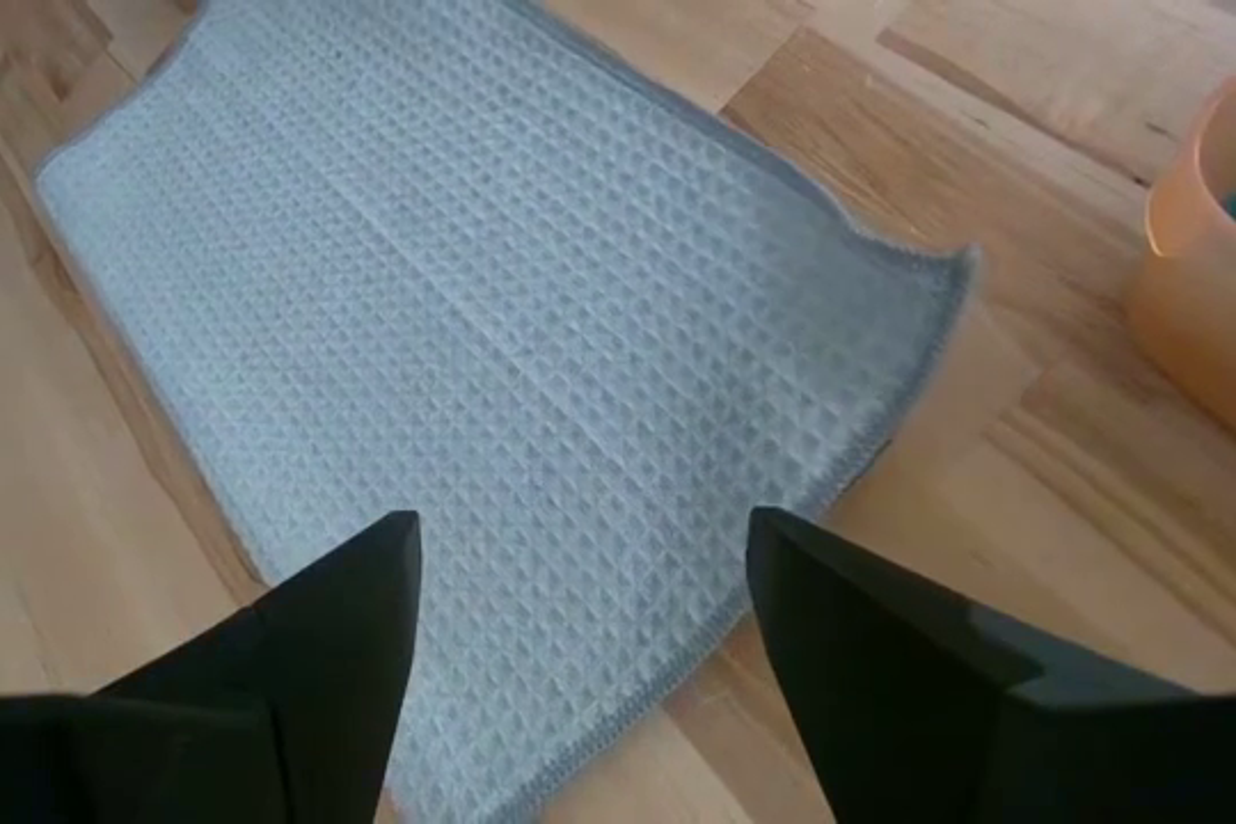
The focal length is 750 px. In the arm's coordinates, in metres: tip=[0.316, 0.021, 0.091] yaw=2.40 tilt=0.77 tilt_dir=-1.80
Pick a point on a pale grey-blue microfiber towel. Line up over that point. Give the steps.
Pale grey-blue microfiber towel: at (500, 307)
Where the gripper would land: (725, 586)
Error right in the picture ≈ -0.065 m
Error up in the picture ≈ 0.090 m
Picture right, in the arm's axes = (cos(yaw), sin(yaw)) = (cos(2.40), sin(2.40)) = (-0.737, 0.675)
Picture up, in the arm's axes = (-sin(yaw), cos(yaw)) = (-0.675, -0.737)
Move = error right * picture right + error up * picture up = -0.065 * (-0.737, 0.675) + 0.090 * (-0.675, -0.737) = (-0.013, -0.110) m
Goal = tip + move = (0.316, 0.021) + (-0.013, -0.110) = (0.303, -0.089) m
Distance to move = sqrt((-0.013)^2 + (-0.110)^2) = 0.111 m
Lined up before the move (within 0.02 m)? 0.111 >= 0.02, so no
